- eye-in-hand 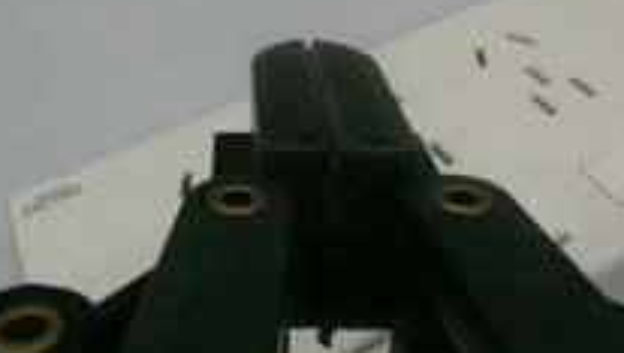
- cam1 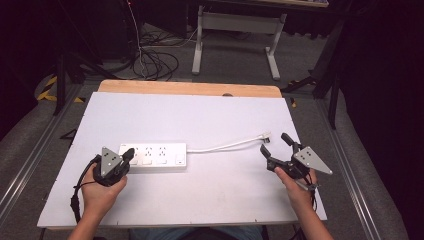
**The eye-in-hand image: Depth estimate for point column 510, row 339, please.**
6.0 cm

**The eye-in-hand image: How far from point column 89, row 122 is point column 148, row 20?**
5.8 cm

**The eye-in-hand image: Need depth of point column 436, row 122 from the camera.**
17.2 cm

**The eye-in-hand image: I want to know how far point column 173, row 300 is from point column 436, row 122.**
12.2 cm

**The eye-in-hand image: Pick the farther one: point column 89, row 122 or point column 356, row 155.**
Point column 89, row 122

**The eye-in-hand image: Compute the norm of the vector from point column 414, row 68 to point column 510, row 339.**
13.4 cm

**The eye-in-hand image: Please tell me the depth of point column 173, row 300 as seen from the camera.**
6.3 cm

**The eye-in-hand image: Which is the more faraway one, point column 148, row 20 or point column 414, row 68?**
Point column 148, row 20

